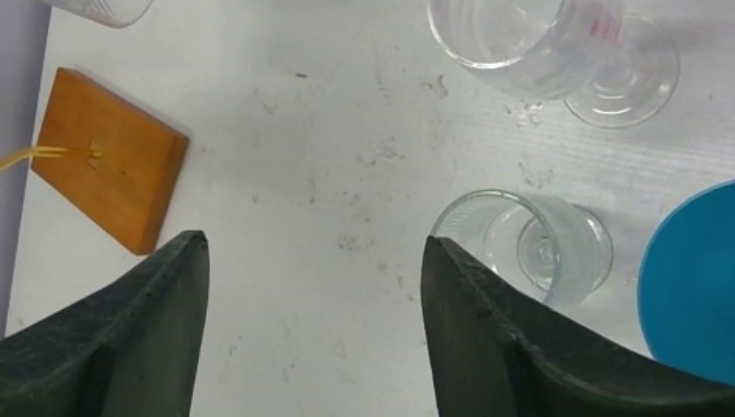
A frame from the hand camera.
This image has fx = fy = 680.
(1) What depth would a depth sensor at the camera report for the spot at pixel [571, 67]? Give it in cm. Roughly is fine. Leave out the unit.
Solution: 27
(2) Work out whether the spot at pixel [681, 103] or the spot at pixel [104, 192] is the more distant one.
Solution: spot at pixel [104, 192]
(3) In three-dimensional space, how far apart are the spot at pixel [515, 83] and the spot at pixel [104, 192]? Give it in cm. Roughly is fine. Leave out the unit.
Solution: 50
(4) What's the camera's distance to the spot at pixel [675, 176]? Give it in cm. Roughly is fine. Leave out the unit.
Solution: 39
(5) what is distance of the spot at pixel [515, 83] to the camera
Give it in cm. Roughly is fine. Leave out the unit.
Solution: 27
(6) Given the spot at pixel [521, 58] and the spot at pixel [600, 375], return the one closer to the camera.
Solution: spot at pixel [600, 375]
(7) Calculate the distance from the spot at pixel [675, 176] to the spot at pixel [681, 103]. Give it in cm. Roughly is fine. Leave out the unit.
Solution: 4
